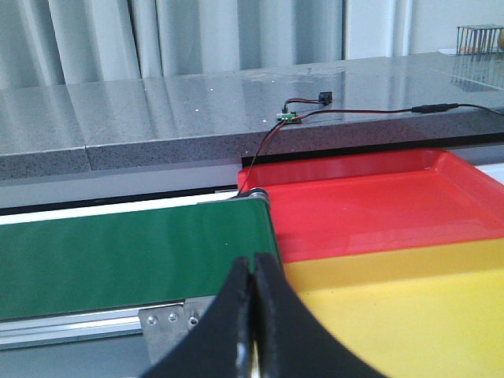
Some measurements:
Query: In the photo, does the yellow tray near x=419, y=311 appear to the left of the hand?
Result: no
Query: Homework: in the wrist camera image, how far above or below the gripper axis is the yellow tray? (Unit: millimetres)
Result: down by 161 millimetres
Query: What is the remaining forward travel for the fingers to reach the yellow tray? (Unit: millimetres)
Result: 188 millimetres
